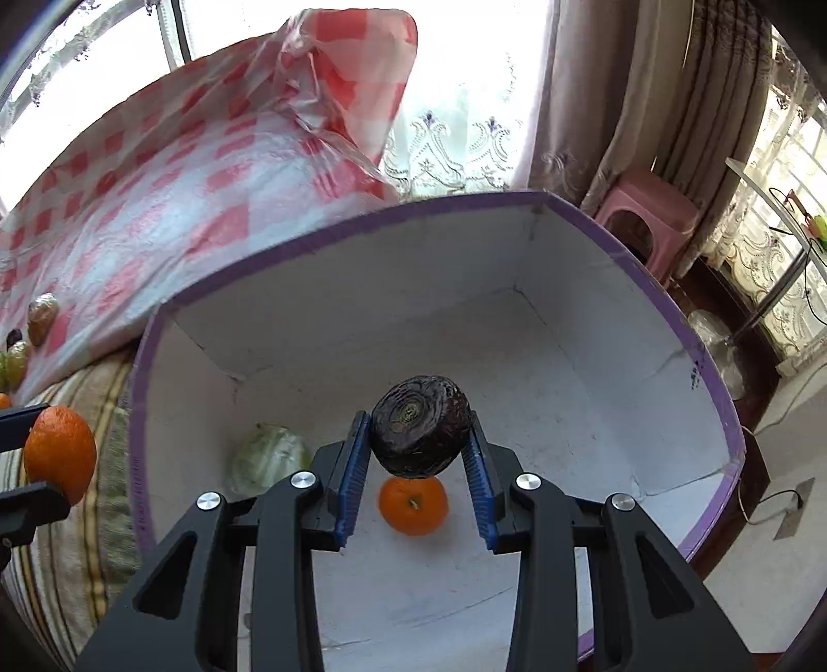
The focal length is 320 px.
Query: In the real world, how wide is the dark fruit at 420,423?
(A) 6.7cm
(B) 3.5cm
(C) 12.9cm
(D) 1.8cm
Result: B
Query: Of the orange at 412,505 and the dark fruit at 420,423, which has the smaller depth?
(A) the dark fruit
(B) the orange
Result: A
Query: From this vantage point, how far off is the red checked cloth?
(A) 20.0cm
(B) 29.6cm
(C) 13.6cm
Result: B
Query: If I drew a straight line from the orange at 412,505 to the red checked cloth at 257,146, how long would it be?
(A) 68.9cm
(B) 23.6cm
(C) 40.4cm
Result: C
